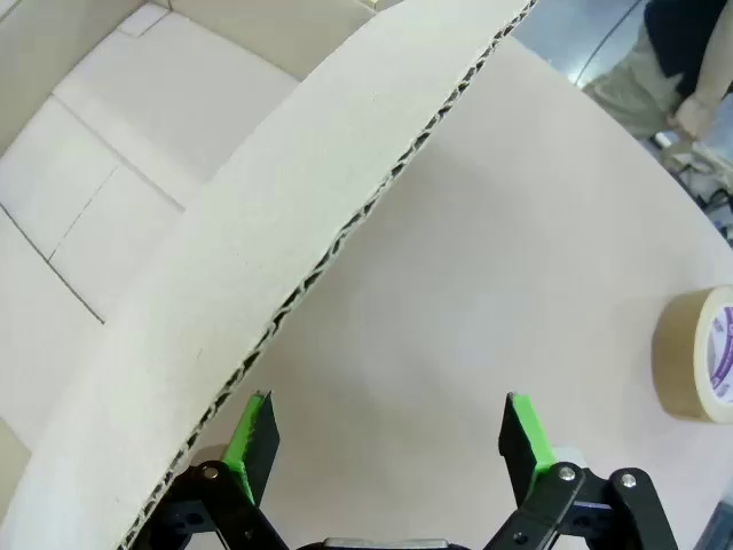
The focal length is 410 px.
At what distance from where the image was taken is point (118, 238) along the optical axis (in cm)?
24.6

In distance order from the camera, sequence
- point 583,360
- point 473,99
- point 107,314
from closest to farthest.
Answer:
1. point 107,314
2. point 583,360
3. point 473,99

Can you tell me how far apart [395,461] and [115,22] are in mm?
423

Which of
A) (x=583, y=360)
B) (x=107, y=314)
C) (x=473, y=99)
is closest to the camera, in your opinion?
(x=107, y=314)

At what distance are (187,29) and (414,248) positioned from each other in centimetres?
26.4

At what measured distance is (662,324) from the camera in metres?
0.274

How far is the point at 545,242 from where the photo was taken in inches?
10.95

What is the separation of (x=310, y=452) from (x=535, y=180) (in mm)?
245

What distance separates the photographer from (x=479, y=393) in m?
0.256

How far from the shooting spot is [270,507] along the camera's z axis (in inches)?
9.08

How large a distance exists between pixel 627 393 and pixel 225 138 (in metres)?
0.351

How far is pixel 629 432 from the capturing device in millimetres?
263

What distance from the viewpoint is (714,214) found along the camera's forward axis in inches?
33.53

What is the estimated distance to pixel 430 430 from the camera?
0.249 metres

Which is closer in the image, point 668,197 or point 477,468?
point 477,468

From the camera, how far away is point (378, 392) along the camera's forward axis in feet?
0.819

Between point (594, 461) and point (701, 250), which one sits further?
point (701, 250)

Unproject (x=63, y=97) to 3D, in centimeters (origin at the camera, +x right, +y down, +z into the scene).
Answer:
(-25.9, -16.0, 25.6)

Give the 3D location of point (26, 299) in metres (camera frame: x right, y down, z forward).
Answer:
(-0.251, 0.010, 0.230)

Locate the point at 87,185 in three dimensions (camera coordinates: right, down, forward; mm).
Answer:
(-206, -74, 249)

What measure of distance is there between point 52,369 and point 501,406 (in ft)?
1.020

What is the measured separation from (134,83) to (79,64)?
0.077m

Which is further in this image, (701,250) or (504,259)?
(701,250)
